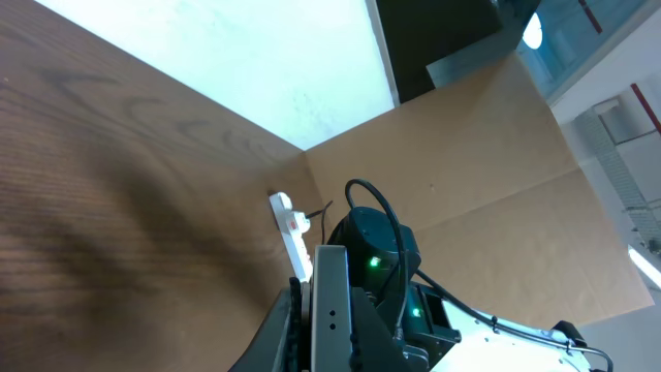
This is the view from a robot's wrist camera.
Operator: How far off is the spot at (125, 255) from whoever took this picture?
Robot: 360 millimeters.
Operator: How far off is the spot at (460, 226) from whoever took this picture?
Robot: 1039 millimeters.
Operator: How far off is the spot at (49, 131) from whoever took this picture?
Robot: 336 millimeters.
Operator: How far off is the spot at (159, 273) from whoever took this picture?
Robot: 394 millimeters.
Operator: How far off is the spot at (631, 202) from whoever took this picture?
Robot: 2839 millimeters.
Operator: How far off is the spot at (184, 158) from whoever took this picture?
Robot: 536 millimeters.
